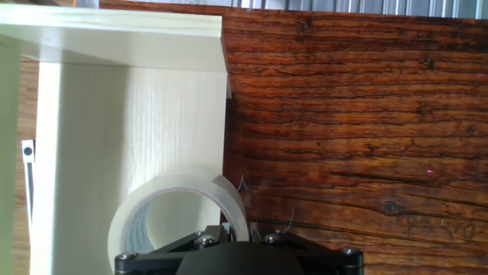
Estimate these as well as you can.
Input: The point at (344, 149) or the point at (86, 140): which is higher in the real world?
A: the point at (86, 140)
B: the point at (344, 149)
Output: A
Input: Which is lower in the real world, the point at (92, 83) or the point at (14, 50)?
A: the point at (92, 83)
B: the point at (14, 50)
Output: A
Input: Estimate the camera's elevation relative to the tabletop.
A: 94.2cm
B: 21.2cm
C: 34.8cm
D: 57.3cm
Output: D
